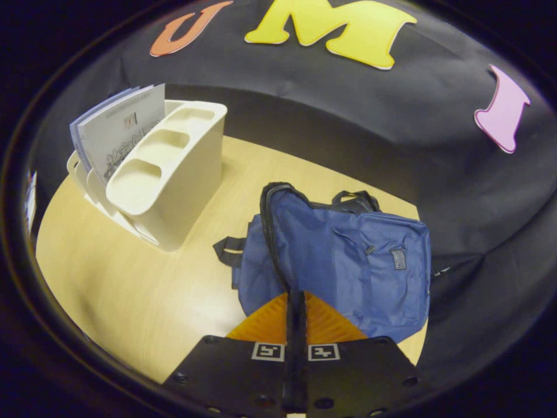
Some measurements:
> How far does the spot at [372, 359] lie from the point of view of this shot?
About 4.6 centimetres.
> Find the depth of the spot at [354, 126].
The camera is 40.2 centimetres from the spot at [354, 126].
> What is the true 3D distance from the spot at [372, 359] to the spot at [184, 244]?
36.2 centimetres or so.
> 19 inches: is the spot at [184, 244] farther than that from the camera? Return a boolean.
False
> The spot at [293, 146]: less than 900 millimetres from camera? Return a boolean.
True
